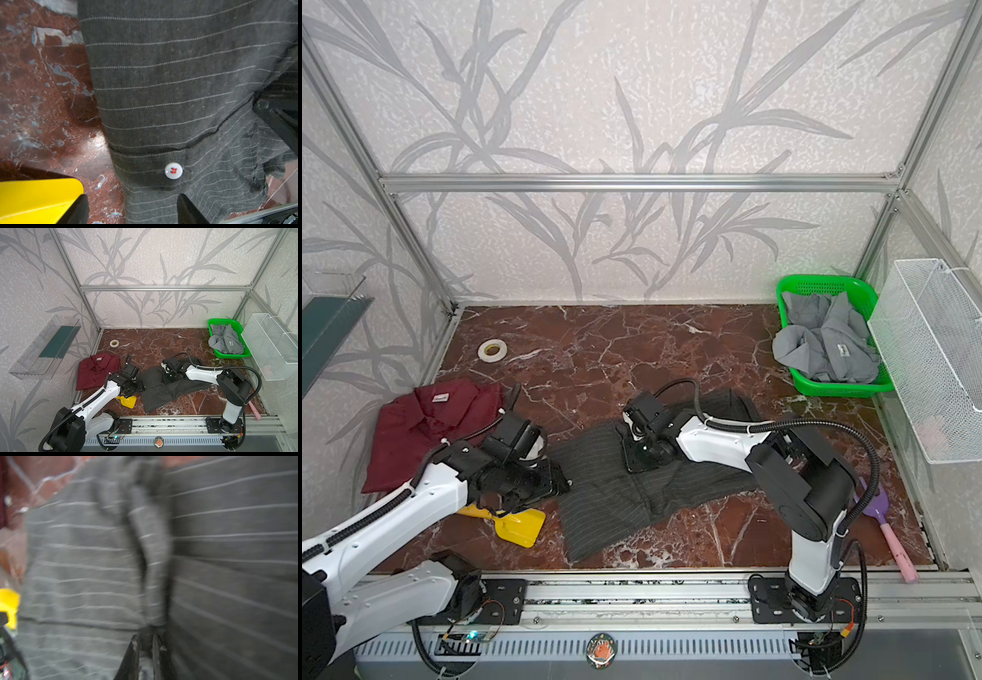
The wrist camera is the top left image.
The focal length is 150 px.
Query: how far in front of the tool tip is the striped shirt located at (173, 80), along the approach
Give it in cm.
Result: 3 centimetres
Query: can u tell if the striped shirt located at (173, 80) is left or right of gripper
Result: right
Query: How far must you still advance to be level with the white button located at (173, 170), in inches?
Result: 1 inch
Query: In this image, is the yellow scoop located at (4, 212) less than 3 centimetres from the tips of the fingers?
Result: nope
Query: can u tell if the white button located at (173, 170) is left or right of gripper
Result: right
